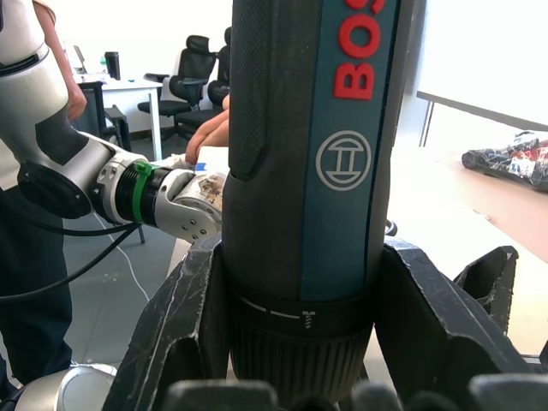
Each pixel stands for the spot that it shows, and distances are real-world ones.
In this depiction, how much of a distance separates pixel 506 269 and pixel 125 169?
0.278m

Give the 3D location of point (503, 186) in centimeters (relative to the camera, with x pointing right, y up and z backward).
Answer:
(38.5, 3.1, -56.7)

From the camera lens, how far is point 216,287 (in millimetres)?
73

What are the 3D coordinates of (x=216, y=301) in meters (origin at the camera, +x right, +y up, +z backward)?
(-0.013, -0.021, -0.071)

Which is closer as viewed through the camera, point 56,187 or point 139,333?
point 139,333

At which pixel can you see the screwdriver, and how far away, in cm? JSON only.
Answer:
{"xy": [317, 171], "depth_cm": 6.3}

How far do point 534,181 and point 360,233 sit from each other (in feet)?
2.071

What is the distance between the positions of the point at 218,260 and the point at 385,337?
0.142 ft

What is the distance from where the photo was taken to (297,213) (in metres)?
0.066

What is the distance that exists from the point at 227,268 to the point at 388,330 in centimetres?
4.0

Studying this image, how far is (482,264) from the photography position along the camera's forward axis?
0.403 ft

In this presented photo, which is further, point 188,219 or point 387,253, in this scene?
point 188,219

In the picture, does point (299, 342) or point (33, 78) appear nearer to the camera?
point (299, 342)

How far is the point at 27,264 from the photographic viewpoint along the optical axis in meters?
0.677

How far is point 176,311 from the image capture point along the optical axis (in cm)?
6.2

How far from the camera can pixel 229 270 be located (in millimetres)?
78

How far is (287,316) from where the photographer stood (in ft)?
0.238

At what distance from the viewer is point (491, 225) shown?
428 millimetres
